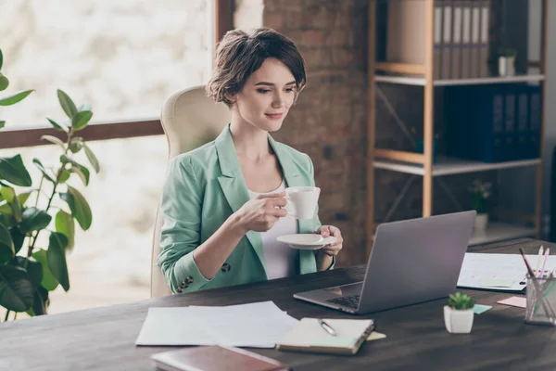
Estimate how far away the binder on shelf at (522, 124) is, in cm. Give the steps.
Endpoints: (522, 92), (522, 156)
Actual size ≈ 29.1 cm
Size in the image = 156 - 92 = 64 px
Focal length ≈ 870 px
Depth = focal length · actual size / size in the image = 870 · 29.1 / 64 = 395.6 cm
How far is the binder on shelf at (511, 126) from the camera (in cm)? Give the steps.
Endpoints: (510, 92), (510, 159)
Actual size ≈ 29.7 cm
Size in the image = 159 - 92 = 67 px
Depth = focal length · actual size / size in the image = 870 · 29.7 / 67 = 385.7 cm
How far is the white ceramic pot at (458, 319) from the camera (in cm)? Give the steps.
Endpoints: (443, 319), (473, 319)
Actual size ≈ 5.5 cm
Size in the image = 473 - 443 = 30 px
Depth = focal length · actual size / size in the image = 870 · 5.5 / 30 = 159.5 cm
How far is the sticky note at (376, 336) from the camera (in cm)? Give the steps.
Endpoints: (367, 338), (386, 335)
Actual size ≈ 3.6 cm
Size in the image = √((386 - 367)² + (338 - 335)²) = 19 px
Depth = focal length · actual size / size in the image = 870 · 3.6 / 19 = 164.8 cm
